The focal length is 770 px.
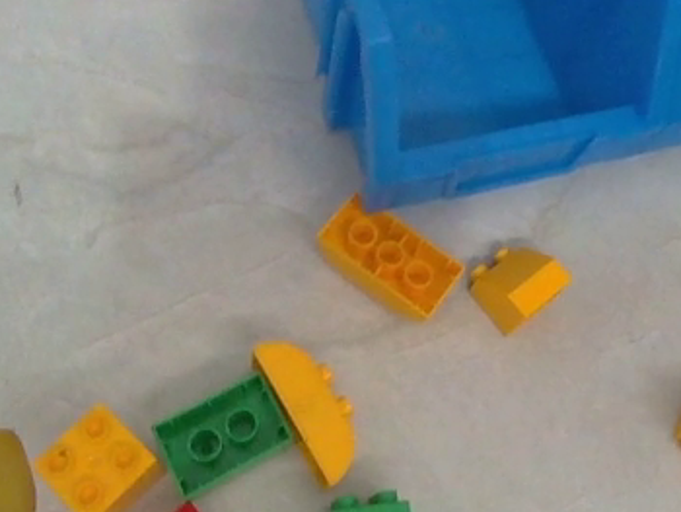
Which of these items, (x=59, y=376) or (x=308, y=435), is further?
(x=59, y=376)

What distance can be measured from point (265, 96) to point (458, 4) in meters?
0.131

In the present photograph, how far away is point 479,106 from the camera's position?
414mm

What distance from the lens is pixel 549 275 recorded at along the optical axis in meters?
0.349

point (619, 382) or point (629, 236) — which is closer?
point (619, 382)

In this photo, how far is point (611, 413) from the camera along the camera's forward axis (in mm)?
360

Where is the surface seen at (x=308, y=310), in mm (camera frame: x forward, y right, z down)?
(364, -14, 25)

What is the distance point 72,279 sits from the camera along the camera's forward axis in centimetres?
35.9

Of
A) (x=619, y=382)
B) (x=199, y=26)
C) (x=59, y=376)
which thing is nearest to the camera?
(x=59, y=376)

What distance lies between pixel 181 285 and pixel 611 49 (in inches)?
9.44

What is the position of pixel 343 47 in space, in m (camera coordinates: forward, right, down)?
(0.335, 0.001, -0.093)

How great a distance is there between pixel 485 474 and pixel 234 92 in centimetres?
22.7

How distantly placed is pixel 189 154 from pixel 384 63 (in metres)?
0.130

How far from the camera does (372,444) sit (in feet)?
1.130

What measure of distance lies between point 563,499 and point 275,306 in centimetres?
15.6

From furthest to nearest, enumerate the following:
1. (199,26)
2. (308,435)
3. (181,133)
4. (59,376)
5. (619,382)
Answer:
(199,26) > (181,133) > (619,382) > (59,376) > (308,435)

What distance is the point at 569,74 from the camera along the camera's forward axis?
411 mm

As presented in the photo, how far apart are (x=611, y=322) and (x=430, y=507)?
128 millimetres

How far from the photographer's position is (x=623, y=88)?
0.368 m

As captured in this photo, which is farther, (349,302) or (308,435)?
(349,302)

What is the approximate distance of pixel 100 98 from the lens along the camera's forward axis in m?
0.395

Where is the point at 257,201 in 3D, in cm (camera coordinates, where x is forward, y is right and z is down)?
(38.2, -4.0, -2.8)

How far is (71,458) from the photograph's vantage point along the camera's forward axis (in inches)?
11.57
